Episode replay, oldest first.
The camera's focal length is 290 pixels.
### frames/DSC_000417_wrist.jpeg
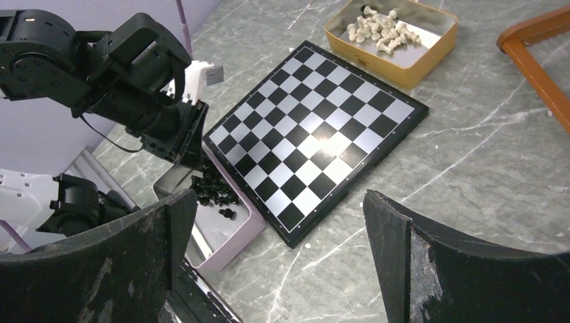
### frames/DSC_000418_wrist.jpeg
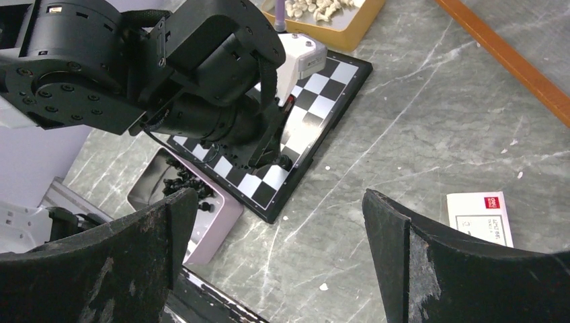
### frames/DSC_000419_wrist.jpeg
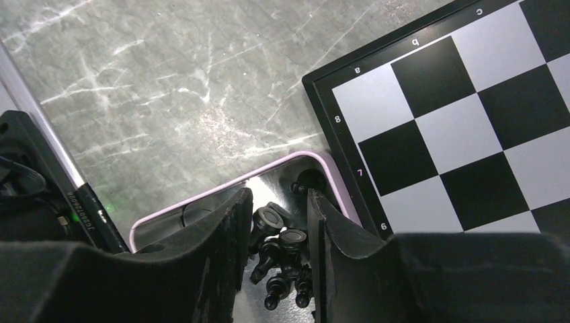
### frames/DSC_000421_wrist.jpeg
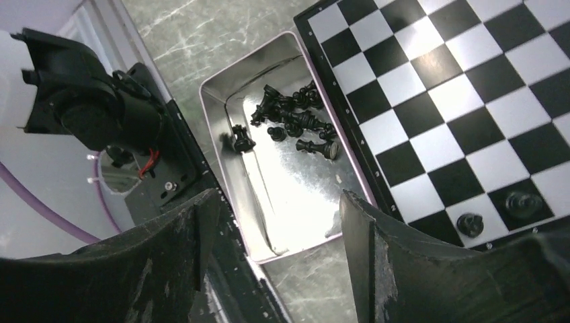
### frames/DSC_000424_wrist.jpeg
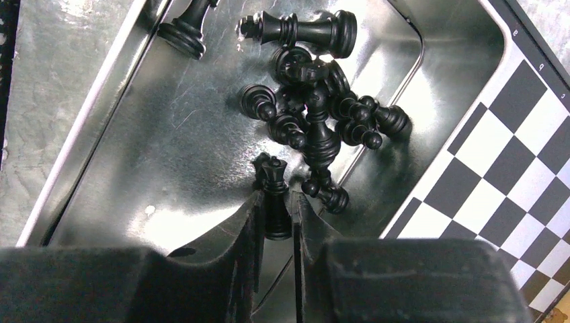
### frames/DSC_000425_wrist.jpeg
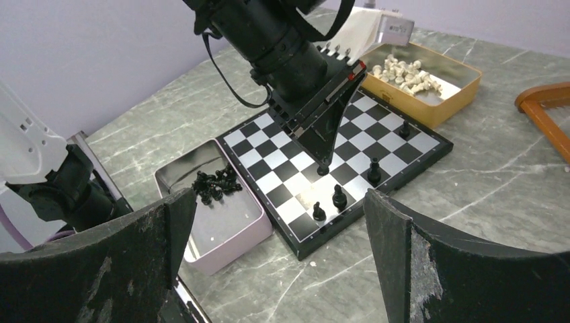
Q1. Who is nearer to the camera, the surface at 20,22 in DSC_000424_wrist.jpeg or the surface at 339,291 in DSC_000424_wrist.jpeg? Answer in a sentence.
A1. Between the surface at 20,22 in DSC_000424_wrist.jpeg and the surface at 339,291 in DSC_000424_wrist.jpeg, the one closer to the camera is the surface at 339,291 in DSC_000424_wrist.jpeg.

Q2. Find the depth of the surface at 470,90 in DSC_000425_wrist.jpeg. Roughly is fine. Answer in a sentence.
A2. The scene depth at the surface at 470,90 in DSC_000425_wrist.jpeg is 47 cm.

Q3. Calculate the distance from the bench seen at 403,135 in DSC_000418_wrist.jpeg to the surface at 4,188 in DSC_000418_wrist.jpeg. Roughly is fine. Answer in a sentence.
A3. A straight line from the bench seen at 403,135 in DSC_000418_wrist.jpeg to the surface at 4,188 in DSC_000418_wrist.jpeg would be 82 cm long.

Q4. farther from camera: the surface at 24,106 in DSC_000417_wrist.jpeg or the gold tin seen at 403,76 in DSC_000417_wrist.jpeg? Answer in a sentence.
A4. Between the surface at 24,106 in DSC_000417_wrist.jpeg and the gold tin seen at 403,76 in DSC_000417_wrist.jpeg, the object deeper in the scene is the surface at 24,106 in DSC_000417_wrist.jpeg.

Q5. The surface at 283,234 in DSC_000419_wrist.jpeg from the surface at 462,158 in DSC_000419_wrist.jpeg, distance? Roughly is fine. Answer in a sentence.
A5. From the surface at 283,234 in DSC_000419_wrist.jpeg to the surface at 462,158 in DSC_000419_wrist.jpeg it is 10 cm.

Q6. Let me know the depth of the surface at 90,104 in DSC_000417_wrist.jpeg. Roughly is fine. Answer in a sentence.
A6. The surface at 90,104 in DSC_000417_wrist.jpeg is at a depth of 32 cm.

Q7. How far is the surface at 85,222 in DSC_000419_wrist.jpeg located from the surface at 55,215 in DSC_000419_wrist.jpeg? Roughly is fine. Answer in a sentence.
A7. The distance from the surface at 85,222 in DSC_000419_wrist.jpeg to the surface at 55,215 in DSC_000419_wrist.jpeg is 2 cm.

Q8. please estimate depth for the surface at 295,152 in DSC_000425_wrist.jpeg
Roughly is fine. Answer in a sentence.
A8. From where the picture was taken, the surface at 295,152 in DSC_000425_wrist.jpeg is about 48 cm away.

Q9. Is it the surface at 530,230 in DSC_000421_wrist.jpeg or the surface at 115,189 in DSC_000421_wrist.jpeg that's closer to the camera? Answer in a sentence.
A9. Of the two, the surface at 530,230 in DSC_000421_wrist.jpeg and the surface at 115,189 in DSC_000421_wrist.jpeg, the one nearest the camera is the surface at 530,230 in DSC_000421_wrist.jpeg.

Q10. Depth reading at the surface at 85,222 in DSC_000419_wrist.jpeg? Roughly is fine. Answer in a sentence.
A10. Relative to the camera, the surface at 85,222 in DSC_000419_wrist.jpeg sits at a depth of 22 cm.

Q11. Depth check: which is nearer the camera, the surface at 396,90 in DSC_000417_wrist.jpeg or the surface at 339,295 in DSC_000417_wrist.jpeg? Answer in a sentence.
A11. Of the two, the surface at 396,90 in DSC_000417_wrist.jpeg and the surface at 339,295 in DSC_000417_wrist.jpeg, the one nearest the camera is the surface at 339,295 in DSC_000417_wrist.jpeg.

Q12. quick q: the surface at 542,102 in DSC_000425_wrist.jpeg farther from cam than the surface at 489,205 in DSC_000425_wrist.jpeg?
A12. Yes.

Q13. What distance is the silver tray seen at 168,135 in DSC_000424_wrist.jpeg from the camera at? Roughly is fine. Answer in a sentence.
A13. From the lens, the silver tray seen at 168,135 in DSC_000424_wrist.jpeg is about 13 cm away.

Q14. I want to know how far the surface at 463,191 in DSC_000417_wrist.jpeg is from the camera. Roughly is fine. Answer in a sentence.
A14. The surface at 463,191 in DSC_000417_wrist.jpeg lies at roughly 37 cm from the camera.

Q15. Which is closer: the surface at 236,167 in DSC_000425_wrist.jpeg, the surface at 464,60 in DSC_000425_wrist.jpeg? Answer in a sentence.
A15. Between the surface at 236,167 in DSC_000425_wrist.jpeg and the surface at 464,60 in DSC_000425_wrist.jpeg, the one that comes first in depth is the surface at 236,167 in DSC_000425_wrist.jpeg.

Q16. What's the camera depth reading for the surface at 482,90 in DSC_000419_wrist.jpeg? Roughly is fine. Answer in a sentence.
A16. The surface at 482,90 in DSC_000419_wrist.jpeg has a depth from the camera of 14 cm.

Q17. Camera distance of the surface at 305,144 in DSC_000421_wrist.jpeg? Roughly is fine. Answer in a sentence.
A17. The surface at 305,144 in DSC_000421_wrist.jpeg sits 29 cm from the camera.

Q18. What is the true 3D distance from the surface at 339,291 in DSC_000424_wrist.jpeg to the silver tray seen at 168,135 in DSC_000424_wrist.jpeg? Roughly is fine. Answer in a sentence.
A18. A straight line from the surface at 339,291 in DSC_000424_wrist.jpeg to the silver tray seen at 168,135 in DSC_000424_wrist.jpeg would be 12 cm long.

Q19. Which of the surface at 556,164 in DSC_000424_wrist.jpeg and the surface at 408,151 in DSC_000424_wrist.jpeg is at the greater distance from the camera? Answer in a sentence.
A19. Between the surface at 556,164 in DSC_000424_wrist.jpeg and the surface at 408,151 in DSC_000424_wrist.jpeg, the one lying at greater depth is the surface at 556,164 in DSC_000424_wrist.jpeg.

